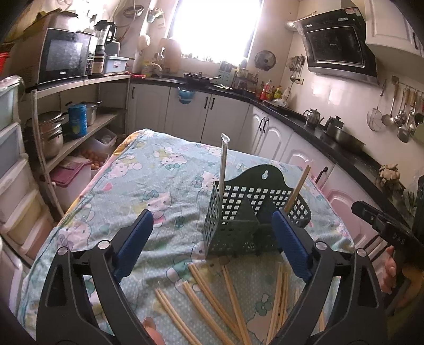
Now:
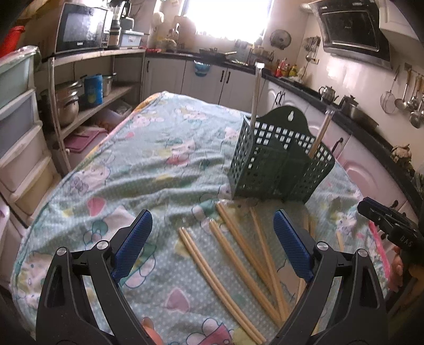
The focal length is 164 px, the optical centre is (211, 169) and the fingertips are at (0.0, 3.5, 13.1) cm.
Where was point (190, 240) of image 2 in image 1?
[165, 300]
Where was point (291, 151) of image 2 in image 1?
[263, 213]
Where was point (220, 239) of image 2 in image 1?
[193, 298]
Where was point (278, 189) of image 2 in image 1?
[253, 243]
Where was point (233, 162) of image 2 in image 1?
[206, 221]
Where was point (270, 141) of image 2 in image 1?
[240, 207]
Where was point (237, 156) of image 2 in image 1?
[208, 220]
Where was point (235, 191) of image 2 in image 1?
[208, 251]
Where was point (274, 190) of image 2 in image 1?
[248, 245]
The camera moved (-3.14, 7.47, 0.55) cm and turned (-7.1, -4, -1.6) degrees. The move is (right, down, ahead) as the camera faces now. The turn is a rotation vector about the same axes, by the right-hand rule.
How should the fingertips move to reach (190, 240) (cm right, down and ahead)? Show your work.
In image 1: (165, 300)
Lens distortion: too large to triangulate
Depth by eye ~ 19.8 cm
Right of the camera ~ -2.8 cm
Down from the camera ~ 9.3 cm
Offset = (right, down, depth) - fingertips = (-2.8, 9.3, 19.8) - (0.0, 3.5, 13.1) = (-2.8, 5.8, 6.7) cm
If I closed now, would that point be between the fingertips? no
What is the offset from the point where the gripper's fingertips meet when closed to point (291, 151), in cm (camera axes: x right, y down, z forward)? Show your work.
In image 1: (263, 213)
Lens distortion: too large to triangulate
Depth by eye ~ 28.2 cm
Right of the camera ~ 15.1 cm
Down from the camera ~ -3.3 cm
Offset = (right, down, depth) - fingertips = (15.1, -3.3, 28.2) - (0.0, 3.5, 13.1) = (15.1, -6.8, 15.1) cm
If I closed now, would that point be between the fingertips? no
